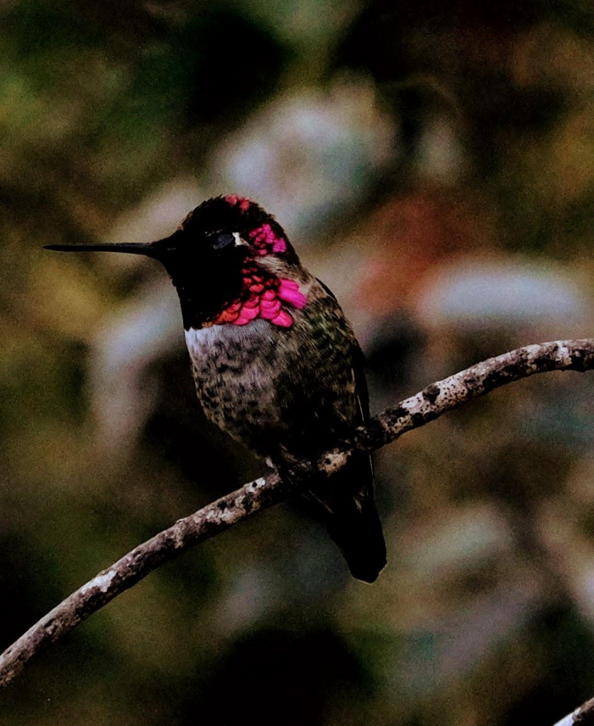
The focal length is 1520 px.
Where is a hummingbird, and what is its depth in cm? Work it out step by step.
Pixel: (273, 357)
Edge pixels: (195, 209), (384, 563)
Size in pixels = sqrt((384 - 195)^2 + (563 - 209)^2) = 401 px
Physical size ≈ 6.7 cm
Distance = focal length * physical size / size in pixels = 1520 * 6.7 / 401 = 25.4 cm
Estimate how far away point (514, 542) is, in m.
0.26
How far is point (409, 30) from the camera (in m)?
0.28
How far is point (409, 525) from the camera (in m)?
0.27
